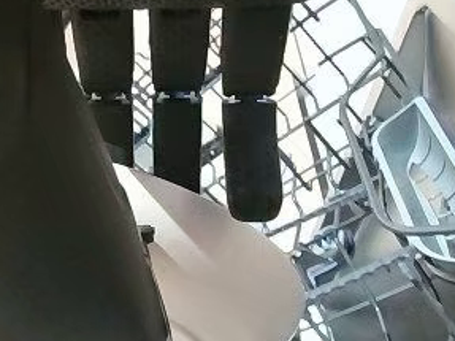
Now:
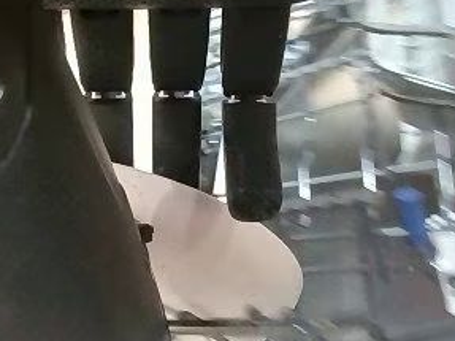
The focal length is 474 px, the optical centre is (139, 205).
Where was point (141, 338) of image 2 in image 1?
on the gripper
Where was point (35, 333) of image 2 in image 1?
on the gripper
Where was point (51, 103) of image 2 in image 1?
on the gripper
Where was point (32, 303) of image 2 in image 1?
on the gripper
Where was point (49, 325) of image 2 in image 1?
on the gripper
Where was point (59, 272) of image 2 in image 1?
on the gripper
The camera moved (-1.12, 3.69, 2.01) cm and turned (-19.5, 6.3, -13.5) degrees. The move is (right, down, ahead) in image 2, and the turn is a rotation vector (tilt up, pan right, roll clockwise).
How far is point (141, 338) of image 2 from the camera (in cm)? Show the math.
In image 1: it moves with the camera, so can't triangulate
Depth by eye: about 8.2 cm
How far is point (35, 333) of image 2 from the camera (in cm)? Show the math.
In image 1: it moves with the camera, so can't triangulate
Depth by eye: about 6.9 cm
